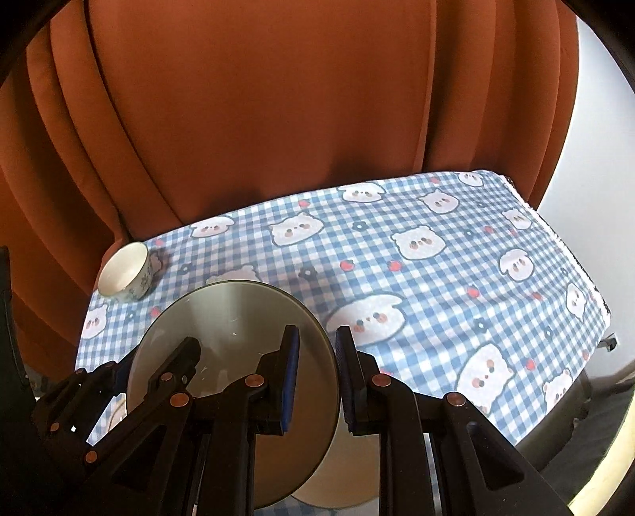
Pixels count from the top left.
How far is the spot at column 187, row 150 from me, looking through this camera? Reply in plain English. Maybe 36.6 cm.
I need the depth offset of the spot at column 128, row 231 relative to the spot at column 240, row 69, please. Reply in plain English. The spot at column 128, row 231 is 15.3 cm farther back.
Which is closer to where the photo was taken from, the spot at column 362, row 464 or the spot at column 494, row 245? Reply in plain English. Going with the spot at column 362, row 464.
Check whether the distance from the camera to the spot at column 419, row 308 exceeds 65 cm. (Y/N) N
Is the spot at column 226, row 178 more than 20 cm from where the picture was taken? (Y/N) Y
